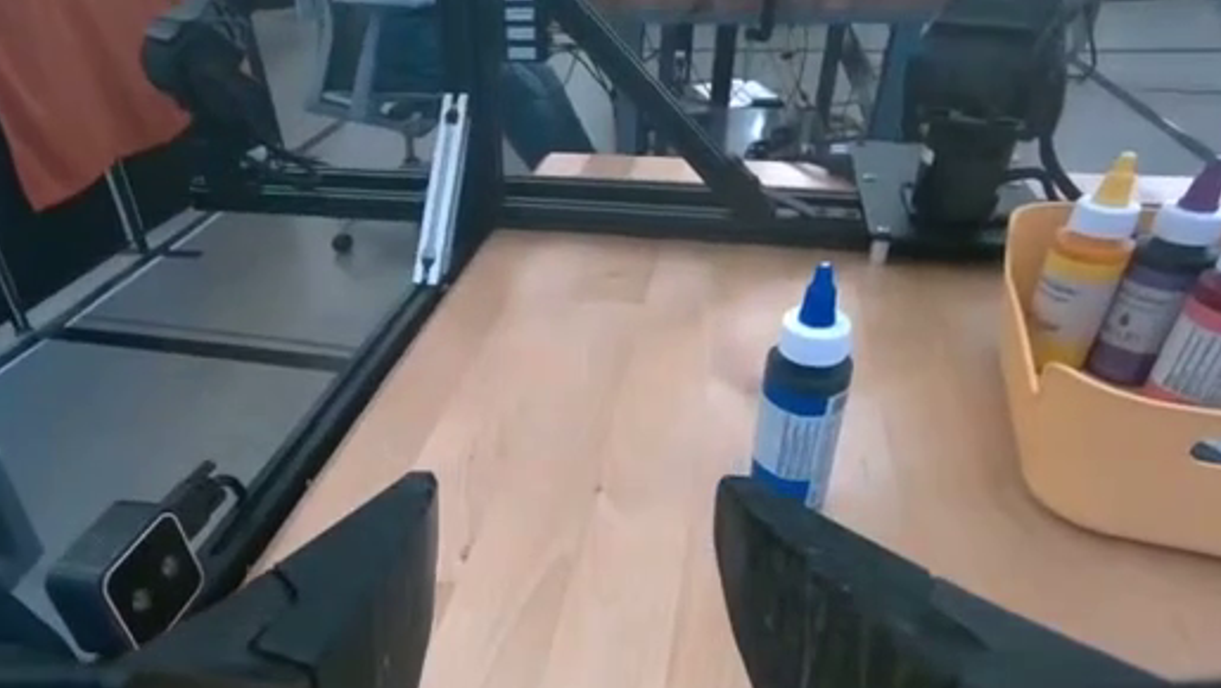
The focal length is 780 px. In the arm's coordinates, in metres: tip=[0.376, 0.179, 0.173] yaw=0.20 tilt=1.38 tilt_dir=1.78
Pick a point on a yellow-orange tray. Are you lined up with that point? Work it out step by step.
Yellow-orange tray: pixel (1153, 475)
Spot straight below the gripper: below the image
Error right in the image ≈ 0.238 m
Error up in the image ≈ 0.162 m
Image right, in the arm's axes = (cos(yaw), sin(yaw)) = (cos(0.20), sin(0.20)) = (0.980, 0.199)
Image up, in the arm's axes = (-sin(yaw), cos(yaw)) = (-0.199, 0.980)
Move = error right · image right + error up · image up = 0.238 · (0.980, 0.199) + 0.162 · (-0.199, 0.980) = (0.201, 0.206) m
New position = tip + move = (0.376, 0.179) + (0.201, 0.206) = (0.577, 0.385) m
Length of the move = √(0.201² + 0.206²) = 0.288 m
Lined up (within 0.02 m)? 0.288 ≥ 0.02, so no
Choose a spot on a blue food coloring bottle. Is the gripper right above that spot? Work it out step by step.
Blue food coloring bottle: pixel (802, 418)
Spot straight below the gripper: below the image
Error right in the image ≈ 0.105 m
Error up in the image ≈ 0.189 m
Image right, in the arm's axes = (cos(yaw), sin(yaw)) = (cos(0.20), sin(0.20)) = (0.980, 0.199)
Image up, in the arm's axes = (-sin(yaw), cos(yaw)) = (-0.199, 0.980)
Move = error right · image right + error up · image up = 0.105 · (0.980, 0.199) + 0.189 · (-0.199, 0.980) = (0.065, 0.206) m
New position = tip + move = (0.376, 0.179) + (0.065, 0.206) = (0.441, 0.385) m
Length of the move = √(0.065² + 0.206²) = 0.216 m
Lined up (within 0.02 m)? 0.216 ≥ 0.02, so no
